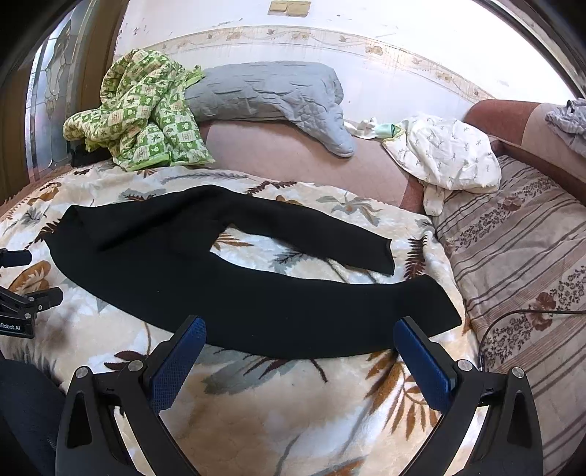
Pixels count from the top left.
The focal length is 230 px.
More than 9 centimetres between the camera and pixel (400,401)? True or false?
true

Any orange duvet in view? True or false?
false

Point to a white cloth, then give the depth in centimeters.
(447,154), 47.0 centimetres

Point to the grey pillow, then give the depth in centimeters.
(271,95), 49.1 centimetres

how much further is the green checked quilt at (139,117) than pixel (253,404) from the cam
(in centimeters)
about 28.1 centimetres

